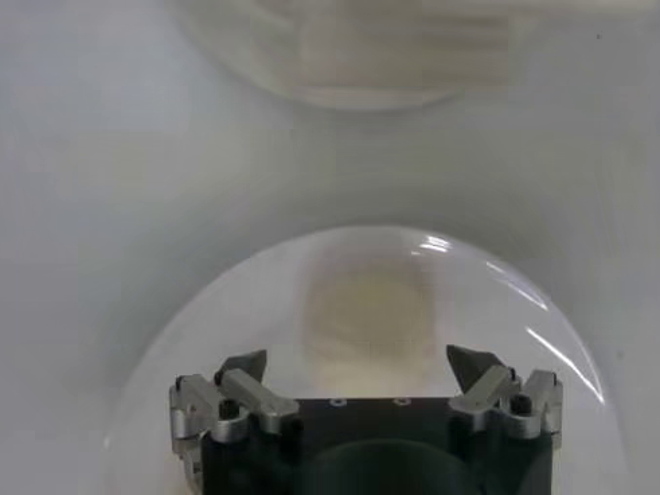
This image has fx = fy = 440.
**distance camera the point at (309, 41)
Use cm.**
Approximately 29.2 cm

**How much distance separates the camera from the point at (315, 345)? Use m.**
Approximately 0.269 m

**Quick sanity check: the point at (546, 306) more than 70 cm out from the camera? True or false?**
False

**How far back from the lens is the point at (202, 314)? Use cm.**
Approximately 25.3 cm

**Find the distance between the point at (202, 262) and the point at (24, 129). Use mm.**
Approximately 136 mm

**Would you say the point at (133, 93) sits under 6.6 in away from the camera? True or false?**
False

